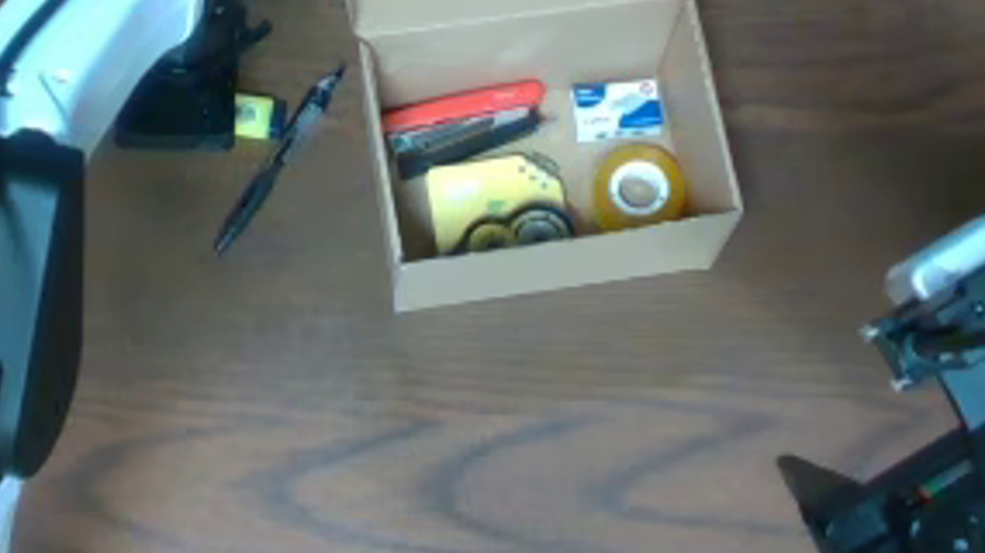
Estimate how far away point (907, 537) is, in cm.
49.1
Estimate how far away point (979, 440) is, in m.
0.502
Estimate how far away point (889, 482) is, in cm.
50.4
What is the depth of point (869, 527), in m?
0.506
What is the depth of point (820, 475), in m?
0.540
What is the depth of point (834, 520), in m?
0.501
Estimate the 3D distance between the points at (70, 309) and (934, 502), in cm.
30.2
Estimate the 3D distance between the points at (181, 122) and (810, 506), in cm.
46.0
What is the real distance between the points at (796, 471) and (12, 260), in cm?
28.2
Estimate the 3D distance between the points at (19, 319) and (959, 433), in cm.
31.1
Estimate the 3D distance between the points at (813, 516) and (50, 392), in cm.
26.9
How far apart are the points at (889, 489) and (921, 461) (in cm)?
1.5
